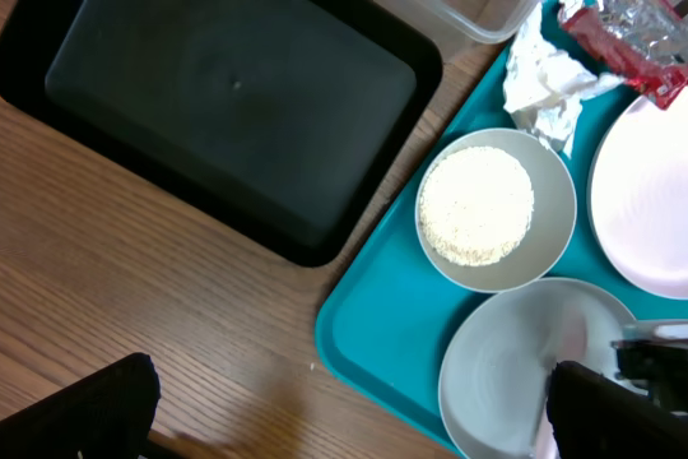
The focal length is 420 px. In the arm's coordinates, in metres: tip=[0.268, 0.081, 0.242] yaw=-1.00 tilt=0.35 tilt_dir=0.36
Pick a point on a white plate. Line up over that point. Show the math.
White plate: pixel (674, 202)
Spot straight below the gripper: (329, 236)
Offset right in the picture ≈ 0.295 m
Offset up in the picture ≈ 0.032 m
Picture right, in the arm's axes = (cos(yaw), sin(yaw)) = (cos(-1.00), sin(-1.00)) = (0.540, -0.841)
Picture up, in the arm's axes = (-sin(yaw), cos(yaw)) = (0.841, 0.540)
Move = offset right × picture right + offset up × picture up = 0.295 × (0.540, -0.841) + 0.032 × (0.841, 0.540) = (0.186, -0.231) m
New position = tip + move = (0.268, 0.081) + (0.186, -0.231) = (0.454, -0.150) m
Distance to move = √(0.186² + (-0.231)²) = 0.297 m
Lined up before moving (within 0.02 m)? 0.297 ≥ 0.02, so no
